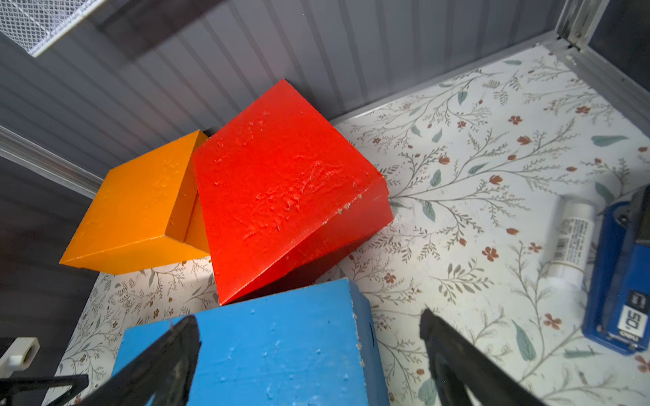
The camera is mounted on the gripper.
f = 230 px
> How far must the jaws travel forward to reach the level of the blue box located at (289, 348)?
0.074 metres
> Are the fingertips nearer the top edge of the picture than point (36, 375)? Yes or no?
Yes
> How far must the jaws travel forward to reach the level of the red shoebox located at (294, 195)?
0.221 metres
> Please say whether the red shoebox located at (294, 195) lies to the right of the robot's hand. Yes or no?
No
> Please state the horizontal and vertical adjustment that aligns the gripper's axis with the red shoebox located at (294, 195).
0.030 metres to the left; 0.048 metres down
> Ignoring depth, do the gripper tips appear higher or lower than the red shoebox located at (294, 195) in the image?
Lower
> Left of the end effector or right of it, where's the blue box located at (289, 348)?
Left
